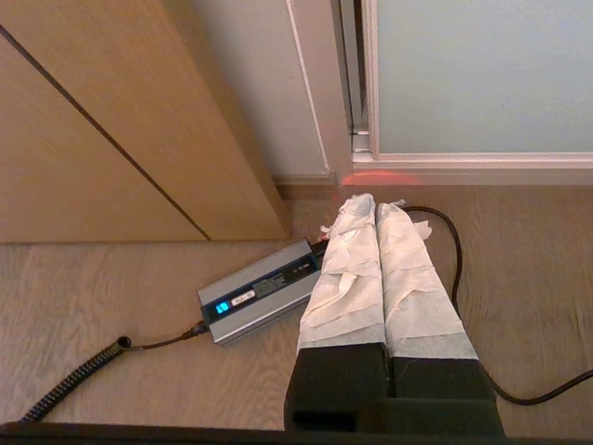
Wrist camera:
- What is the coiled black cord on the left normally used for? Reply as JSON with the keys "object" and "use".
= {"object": "coiled black cord", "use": "carrying electrical power while stretching and springing back"}
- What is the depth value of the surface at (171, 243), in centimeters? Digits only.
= 82.7
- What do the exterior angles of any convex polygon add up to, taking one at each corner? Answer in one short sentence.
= They always add up to 360 degrees.
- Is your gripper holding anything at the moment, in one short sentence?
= No, the fingers look closed together with nothing visible between them.
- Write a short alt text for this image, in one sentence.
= A robot gripper with tape-wrapped fingers above a wooden floor, near a grey power device with cables.
